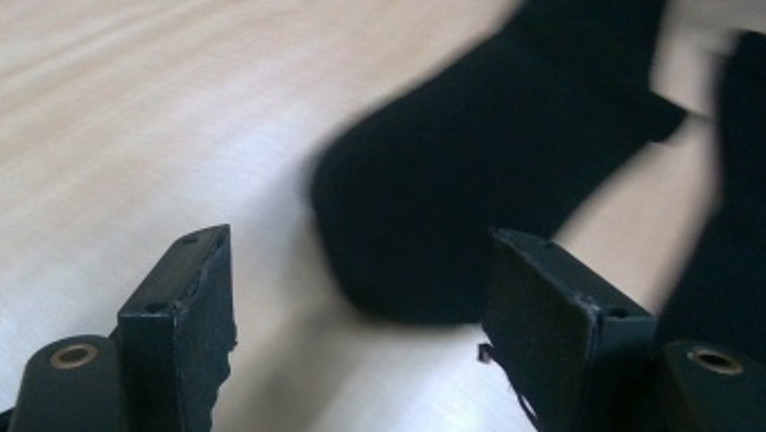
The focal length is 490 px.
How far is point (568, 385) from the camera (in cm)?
7.5
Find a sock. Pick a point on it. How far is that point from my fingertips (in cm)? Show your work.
Where the fingertips would meet: at (358, 281), depth ~ 11.4 cm
Sock: at (484, 152), depth ~ 18.9 cm
Ahead = object depth - fingertip depth = 18.9 - 11.4 = 7.5 cm
Right of the fingertips ~ 5.5 cm
Down from the fingertips ~ -4.5 cm
Straight-line distance = sqrt(ahead**2 + right**2 + down**2) = sqrt(7.5**2 + 5.5**2 + (-4.5)**2) = 10.3 cm
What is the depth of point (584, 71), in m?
0.219
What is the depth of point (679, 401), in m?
0.061
